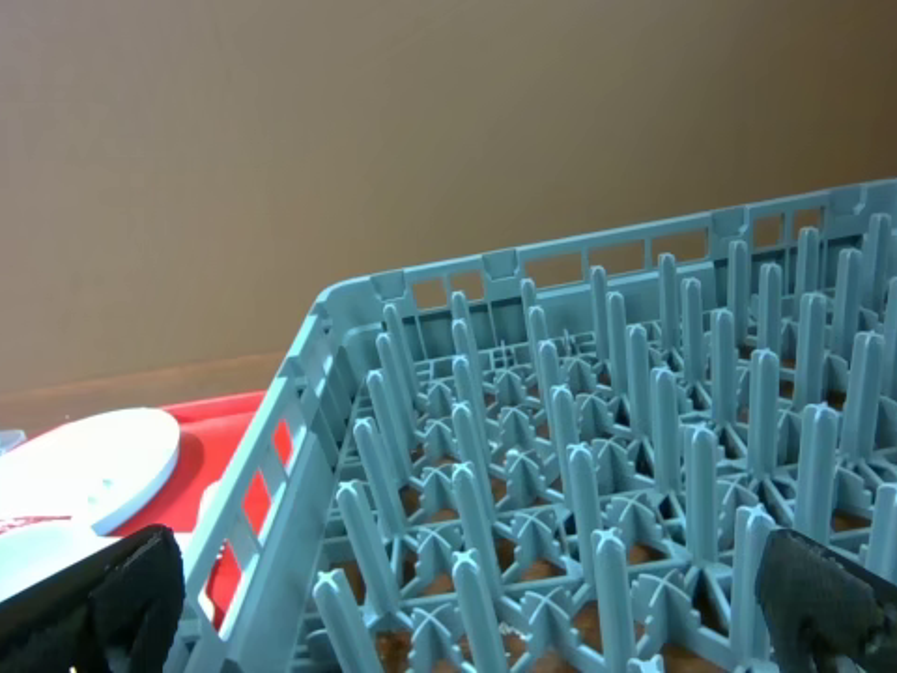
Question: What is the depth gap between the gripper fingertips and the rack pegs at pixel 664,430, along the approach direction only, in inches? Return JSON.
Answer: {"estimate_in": 7.8}

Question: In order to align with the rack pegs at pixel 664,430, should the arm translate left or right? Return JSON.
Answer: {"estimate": "right"}

